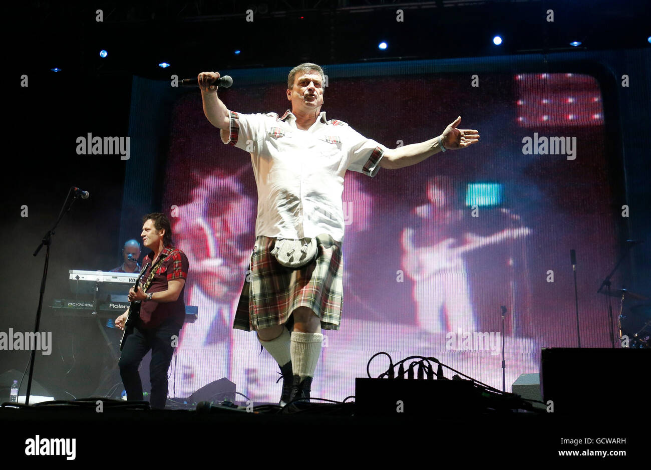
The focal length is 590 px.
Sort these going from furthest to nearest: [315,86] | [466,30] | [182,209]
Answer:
[182,209], [466,30], [315,86]

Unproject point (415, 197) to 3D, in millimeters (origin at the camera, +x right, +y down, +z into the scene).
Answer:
(1100, -460, 7145)

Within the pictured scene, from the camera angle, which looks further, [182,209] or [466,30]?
[182,209]

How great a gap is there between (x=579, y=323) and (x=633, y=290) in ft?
2.24

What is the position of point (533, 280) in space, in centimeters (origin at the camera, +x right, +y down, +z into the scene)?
(242, 53, 684)

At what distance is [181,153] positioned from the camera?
7.57m

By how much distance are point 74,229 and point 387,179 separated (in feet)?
12.4

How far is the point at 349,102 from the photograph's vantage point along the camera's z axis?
7414 mm

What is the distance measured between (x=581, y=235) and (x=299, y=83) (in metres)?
4.96

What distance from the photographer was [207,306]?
718cm

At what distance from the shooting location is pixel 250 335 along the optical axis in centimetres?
704

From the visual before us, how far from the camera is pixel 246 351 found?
6.99 m

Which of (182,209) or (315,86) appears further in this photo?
(182,209)

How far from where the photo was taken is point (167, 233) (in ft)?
15.5

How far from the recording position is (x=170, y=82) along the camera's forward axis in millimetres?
7508

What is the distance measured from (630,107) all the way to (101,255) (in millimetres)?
6446

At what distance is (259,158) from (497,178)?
469cm

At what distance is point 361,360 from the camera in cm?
684

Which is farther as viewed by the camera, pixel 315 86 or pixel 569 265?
pixel 569 265

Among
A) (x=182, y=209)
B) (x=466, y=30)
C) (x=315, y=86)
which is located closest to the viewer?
(x=315, y=86)

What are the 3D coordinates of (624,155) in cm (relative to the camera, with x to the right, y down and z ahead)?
(349, -93, 684)

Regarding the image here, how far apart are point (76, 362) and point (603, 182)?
6394mm

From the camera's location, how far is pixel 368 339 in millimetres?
6879
